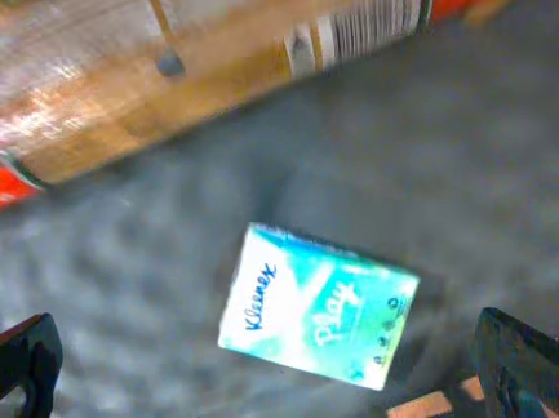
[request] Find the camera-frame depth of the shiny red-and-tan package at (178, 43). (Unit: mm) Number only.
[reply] 153
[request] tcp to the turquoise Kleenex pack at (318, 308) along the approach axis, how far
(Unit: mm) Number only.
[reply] 77
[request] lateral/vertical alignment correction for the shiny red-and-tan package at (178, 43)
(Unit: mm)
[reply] 33 left, 52 up
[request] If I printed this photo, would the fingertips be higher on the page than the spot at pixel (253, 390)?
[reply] yes
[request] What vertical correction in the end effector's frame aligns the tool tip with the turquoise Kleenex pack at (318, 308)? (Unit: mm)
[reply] 62 down
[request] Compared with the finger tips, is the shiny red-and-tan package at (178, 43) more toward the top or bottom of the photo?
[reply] top
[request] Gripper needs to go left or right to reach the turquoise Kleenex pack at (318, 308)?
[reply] right
